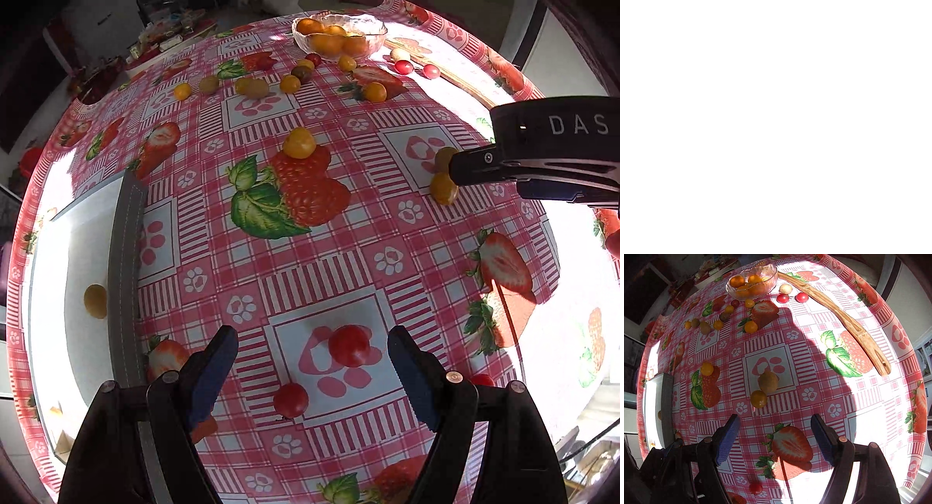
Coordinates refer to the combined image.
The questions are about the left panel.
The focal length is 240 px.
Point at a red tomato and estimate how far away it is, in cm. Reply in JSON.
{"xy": [348, 344], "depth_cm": 11.9}
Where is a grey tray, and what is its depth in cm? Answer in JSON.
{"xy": [122, 271], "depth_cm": 13.2}
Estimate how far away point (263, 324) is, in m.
0.139
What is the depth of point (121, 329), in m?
0.119
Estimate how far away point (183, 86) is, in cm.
20.4
